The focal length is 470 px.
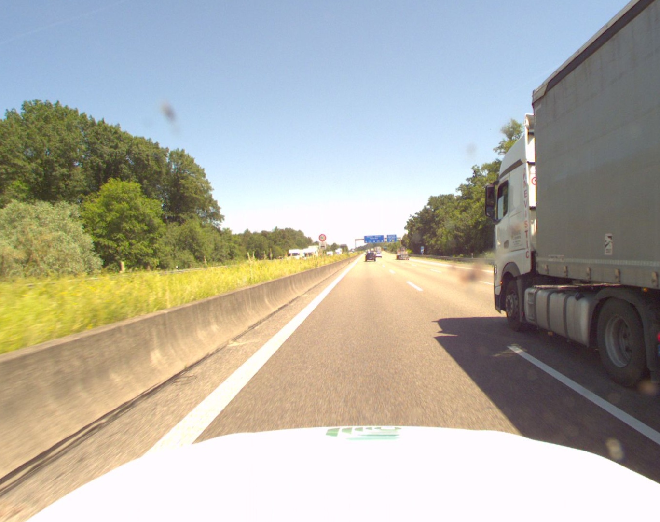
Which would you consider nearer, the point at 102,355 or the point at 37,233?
the point at 102,355

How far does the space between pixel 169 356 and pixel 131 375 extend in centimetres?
100

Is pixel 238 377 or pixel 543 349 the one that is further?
pixel 543 349

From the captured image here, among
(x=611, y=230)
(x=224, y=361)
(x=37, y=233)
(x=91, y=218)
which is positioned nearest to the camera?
(x=611, y=230)

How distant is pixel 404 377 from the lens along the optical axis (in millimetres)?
5671

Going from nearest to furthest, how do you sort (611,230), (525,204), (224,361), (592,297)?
(611,230) < (592,297) < (224,361) < (525,204)

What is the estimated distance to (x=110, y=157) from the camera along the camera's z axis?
8154 cm

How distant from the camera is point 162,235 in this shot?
63.6 metres

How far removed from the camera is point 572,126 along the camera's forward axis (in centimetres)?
601

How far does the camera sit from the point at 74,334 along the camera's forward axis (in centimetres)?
516

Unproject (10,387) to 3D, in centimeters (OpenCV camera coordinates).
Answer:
(-231, 91, 361)

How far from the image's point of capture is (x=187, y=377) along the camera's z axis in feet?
20.2

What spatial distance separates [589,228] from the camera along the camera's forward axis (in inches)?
222

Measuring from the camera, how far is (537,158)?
7416 mm

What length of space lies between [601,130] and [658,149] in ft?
3.68

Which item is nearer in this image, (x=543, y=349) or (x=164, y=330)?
(x=164, y=330)

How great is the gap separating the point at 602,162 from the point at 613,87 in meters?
0.83

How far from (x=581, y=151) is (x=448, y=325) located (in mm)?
4987

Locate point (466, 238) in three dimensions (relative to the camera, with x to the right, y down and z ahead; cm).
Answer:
(2327, -372, 7717)

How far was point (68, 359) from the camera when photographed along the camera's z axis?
14.0 ft

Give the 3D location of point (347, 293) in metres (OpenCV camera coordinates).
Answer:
(0.80, 1.30, 18.72)

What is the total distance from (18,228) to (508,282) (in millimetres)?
47971

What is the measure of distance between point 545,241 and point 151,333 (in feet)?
19.0
